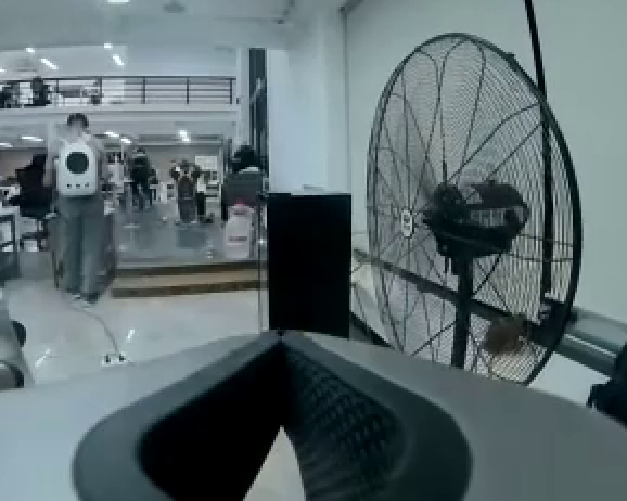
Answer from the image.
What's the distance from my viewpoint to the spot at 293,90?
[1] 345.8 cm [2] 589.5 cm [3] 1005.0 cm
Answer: 1
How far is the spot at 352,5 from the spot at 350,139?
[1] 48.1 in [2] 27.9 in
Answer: 1
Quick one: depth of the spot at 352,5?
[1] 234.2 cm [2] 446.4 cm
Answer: 1
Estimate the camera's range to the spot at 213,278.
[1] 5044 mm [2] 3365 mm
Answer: 2
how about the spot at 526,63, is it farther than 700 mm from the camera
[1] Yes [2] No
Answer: 1
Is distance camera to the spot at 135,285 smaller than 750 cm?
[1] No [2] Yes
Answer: 2
